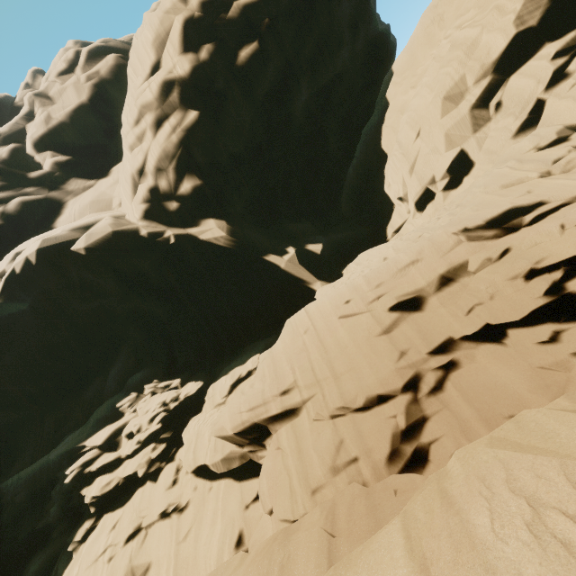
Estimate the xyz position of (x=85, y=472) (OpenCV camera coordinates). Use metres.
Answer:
(-10.28, 9.41, 14.66)

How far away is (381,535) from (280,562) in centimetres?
351

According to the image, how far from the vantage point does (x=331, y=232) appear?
21.9 meters

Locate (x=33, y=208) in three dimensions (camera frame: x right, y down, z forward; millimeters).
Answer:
(-26898, -8427, 30469)

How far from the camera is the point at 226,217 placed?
70.7 feet

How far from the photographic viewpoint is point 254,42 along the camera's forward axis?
2180 centimetres

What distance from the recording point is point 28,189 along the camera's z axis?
31844mm

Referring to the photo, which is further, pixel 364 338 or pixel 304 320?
pixel 304 320

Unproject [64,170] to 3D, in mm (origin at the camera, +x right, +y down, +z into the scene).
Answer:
(-25481, -13381, 32812)

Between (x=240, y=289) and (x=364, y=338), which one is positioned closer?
(x=364, y=338)

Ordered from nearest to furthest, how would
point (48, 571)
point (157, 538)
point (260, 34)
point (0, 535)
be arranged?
point (157, 538) → point (48, 571) → point (0, 535) → point (260, 34)

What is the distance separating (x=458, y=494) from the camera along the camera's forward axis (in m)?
2.24

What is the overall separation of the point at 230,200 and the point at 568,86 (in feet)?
62.1

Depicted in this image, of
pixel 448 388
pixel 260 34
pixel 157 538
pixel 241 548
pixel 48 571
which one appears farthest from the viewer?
pixel 260 34

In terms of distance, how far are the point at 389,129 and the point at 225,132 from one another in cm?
1251

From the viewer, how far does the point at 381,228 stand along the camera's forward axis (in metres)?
19.7

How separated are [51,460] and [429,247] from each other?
22989mm

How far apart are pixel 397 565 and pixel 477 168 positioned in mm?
15799

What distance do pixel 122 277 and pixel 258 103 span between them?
57.1 ft

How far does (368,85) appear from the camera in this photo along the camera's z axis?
85.1 feet

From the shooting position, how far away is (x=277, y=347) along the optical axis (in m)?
13.1

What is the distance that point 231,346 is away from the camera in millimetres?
20078

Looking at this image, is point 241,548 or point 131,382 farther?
point 131,382
